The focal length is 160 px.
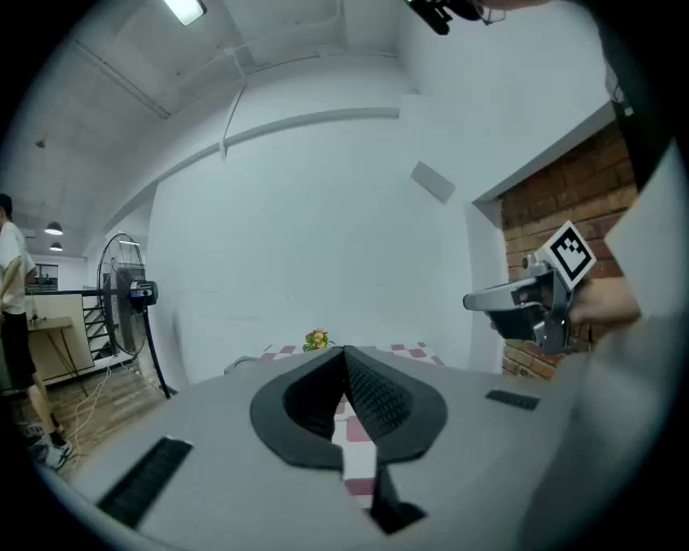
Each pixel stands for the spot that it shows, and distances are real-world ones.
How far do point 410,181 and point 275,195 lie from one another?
73.0 centimetres

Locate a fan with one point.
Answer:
[125, 307]

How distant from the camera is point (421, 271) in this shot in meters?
0.74

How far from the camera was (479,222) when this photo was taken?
0.58 metres

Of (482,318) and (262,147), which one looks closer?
(482,318)

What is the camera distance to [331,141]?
0.78m

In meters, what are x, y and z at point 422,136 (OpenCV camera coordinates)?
(0.475, -0.840, 0.753)

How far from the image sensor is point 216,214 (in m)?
0.81

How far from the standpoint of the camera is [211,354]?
0.80m

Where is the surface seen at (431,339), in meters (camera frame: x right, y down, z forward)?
(0.438, 0.333, 0.731)

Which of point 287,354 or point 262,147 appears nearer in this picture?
point 287,354

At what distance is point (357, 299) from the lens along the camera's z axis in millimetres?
761

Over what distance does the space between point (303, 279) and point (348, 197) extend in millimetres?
468

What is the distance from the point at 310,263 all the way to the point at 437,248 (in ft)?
2.09

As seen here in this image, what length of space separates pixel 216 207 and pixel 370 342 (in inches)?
46.97

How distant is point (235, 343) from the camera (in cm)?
79.4

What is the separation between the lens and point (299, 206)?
0.78 meters
